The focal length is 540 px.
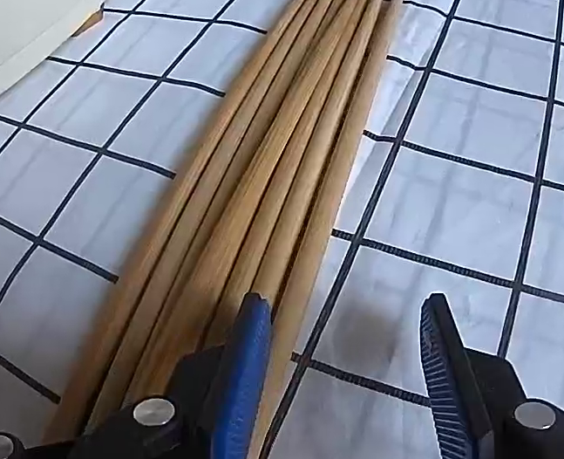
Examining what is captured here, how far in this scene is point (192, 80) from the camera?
7.64 inches

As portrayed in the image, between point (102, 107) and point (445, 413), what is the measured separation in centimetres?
16.3

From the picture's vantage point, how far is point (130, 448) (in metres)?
0.072

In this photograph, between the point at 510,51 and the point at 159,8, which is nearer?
the point at 510,51

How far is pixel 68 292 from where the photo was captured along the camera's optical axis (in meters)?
0.150

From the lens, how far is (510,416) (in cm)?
7.5

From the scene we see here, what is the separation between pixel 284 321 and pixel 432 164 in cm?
6.9

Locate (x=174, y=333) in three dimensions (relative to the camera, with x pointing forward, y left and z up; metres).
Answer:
(0.132, 0.027, -0.026)

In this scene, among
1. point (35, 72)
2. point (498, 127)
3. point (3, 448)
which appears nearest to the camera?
point (3, 448)

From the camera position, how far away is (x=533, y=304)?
0.133 metres

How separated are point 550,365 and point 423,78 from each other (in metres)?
0.112

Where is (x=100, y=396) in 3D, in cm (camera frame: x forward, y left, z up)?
(12.8, 4.7, -4.3)

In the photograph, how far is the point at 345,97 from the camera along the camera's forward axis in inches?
6.86

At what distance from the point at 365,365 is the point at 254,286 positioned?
35 mm

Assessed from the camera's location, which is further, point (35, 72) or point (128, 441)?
point (35, 72)

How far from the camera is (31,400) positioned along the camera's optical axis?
0.433 ft

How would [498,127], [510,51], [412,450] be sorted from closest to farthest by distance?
[412,450] < [498,127] < [510,51]

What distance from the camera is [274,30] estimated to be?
0.660ft

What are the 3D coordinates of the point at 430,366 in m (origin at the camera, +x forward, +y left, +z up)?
(0.107, -0.030, -0.029)

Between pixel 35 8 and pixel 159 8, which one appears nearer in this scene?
pixel 35 8

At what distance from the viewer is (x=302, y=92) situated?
17.4 centimetres

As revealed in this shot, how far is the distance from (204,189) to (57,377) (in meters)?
0.070
